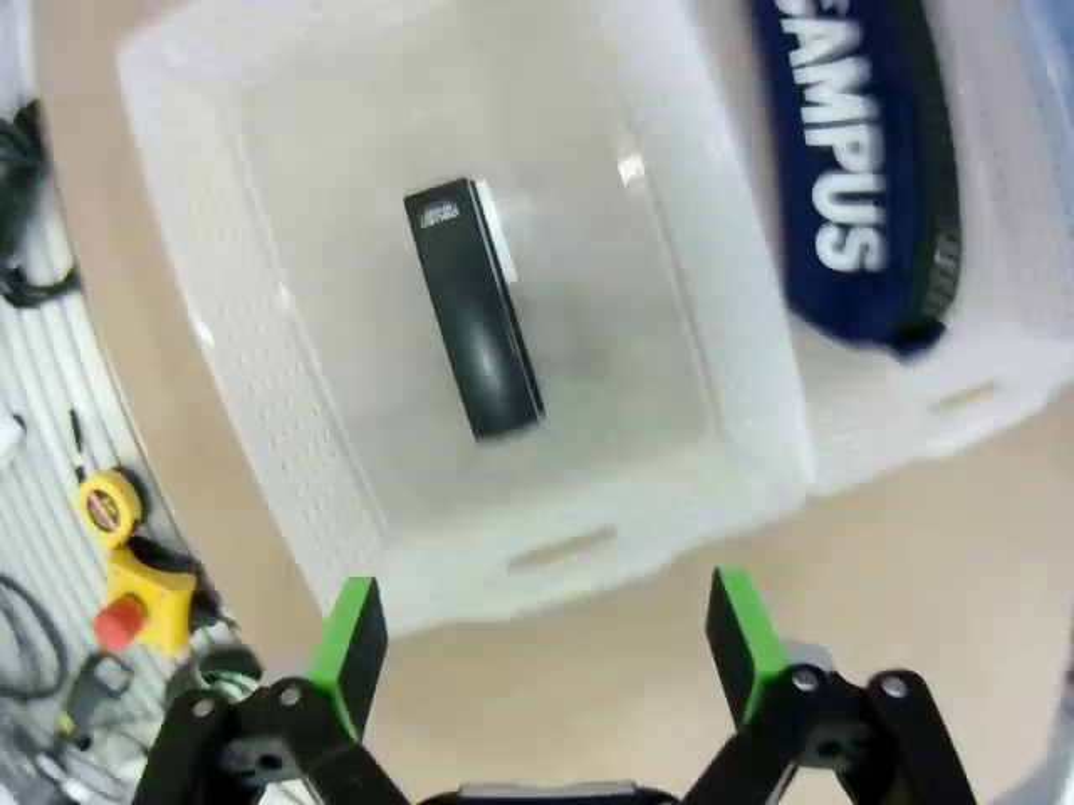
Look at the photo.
- A gripper starting at the camera moves straight at a fixed speed. Which of the red button seen at 126,612 or the stapler takes less time to reach?
A) the stapler B) the red button
- A)
- Is a leftward move in the image the correct choice for getting from the red button seen at 126,612 to the stapler?
A) yes B) no
- B)
- Which would a tape measure from the camera show a smaller reading for, the red button seen at 126,612 or the stapler?
A) the red button B) the stapler
- B)
- Suppose the picture is reflected across a vertical line. Would the stapler then sit to the right or left of the red button seen at 126,612?
A) left B) right
- A)
